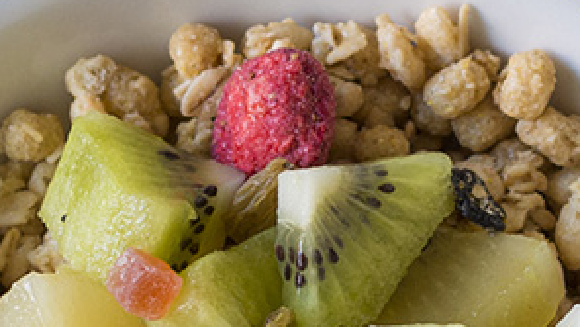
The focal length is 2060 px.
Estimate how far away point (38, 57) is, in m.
0.305
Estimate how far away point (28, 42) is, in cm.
30.2
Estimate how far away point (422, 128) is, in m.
0.310
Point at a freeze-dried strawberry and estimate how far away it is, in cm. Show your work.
Position in the image: (275, 112)
Edges: (220, 161), (324, 69)
Apparent size = √((324 − 220)² + (161 − 69)²) = 139 px
Physical size ≈ 2.0 cm
Depth = focal length × physical size ÷ apparent size = 2060 × 2.0 ÷ 139 = 29.6 cm
